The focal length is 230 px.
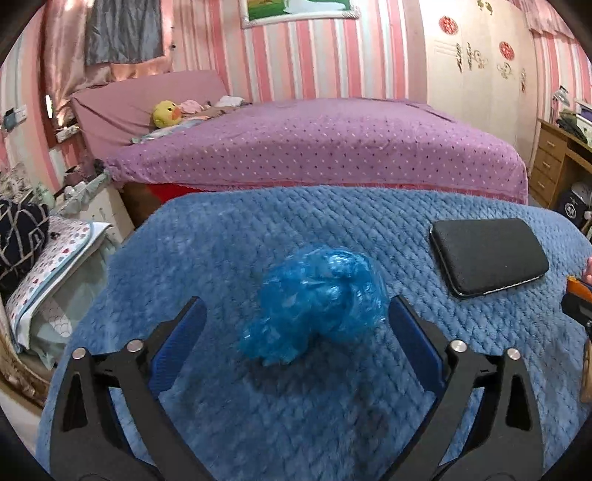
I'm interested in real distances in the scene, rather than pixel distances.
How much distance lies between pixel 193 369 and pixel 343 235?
16.8 cm

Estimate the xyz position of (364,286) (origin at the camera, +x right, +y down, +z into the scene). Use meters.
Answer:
(0.037, 0.028, 0.119)

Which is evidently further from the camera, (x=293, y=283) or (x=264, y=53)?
(x=264, y=53)

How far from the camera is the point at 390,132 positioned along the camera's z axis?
0.705m

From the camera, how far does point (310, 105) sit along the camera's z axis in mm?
1400

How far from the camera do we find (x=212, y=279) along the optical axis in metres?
0.181

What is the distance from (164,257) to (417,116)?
1225 mm

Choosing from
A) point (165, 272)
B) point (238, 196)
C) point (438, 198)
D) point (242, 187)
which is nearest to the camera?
point (165, 272)

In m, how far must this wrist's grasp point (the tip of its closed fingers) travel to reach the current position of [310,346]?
0.038

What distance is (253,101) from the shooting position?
8.031ft

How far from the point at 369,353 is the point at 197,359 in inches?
4.47

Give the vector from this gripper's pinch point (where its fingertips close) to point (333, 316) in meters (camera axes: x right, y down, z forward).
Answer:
(0.019, 0.006, -0.021)

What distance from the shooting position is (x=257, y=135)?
0.800 meters

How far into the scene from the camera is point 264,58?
2073 mm

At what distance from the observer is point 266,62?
211.1cm

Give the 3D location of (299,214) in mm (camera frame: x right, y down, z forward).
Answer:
(4, -22, 237)

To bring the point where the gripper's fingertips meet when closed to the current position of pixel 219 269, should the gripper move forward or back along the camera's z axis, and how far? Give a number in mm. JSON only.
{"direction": "forward", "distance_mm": 58}

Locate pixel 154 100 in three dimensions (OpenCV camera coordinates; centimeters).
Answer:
(-111.9, -107.3, 132.1)

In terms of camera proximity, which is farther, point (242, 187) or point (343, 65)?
point (343, 65)

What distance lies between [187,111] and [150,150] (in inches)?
35.72

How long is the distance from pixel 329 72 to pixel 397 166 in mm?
2113

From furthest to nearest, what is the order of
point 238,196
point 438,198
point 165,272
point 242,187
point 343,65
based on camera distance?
point 343,65
point 242,187
point 238,196
point 438,198
point 165,272

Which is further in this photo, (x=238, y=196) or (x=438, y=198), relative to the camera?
(x=238, y=196)

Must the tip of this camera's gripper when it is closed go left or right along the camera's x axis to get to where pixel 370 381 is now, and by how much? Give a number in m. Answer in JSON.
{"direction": "right", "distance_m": 0.045}

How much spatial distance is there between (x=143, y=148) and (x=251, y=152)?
68.3 centimetres

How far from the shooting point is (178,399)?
0.338 ft

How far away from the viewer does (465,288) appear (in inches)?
5.49
